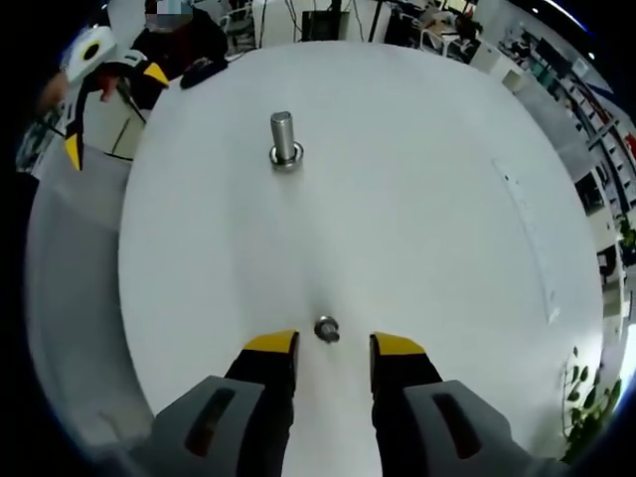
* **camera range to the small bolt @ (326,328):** 162 mm
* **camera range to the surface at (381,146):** 228 mm
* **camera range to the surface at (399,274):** 185 mm
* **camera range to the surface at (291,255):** 185 mm
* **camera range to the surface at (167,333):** 154 mm
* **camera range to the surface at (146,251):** 176 mm
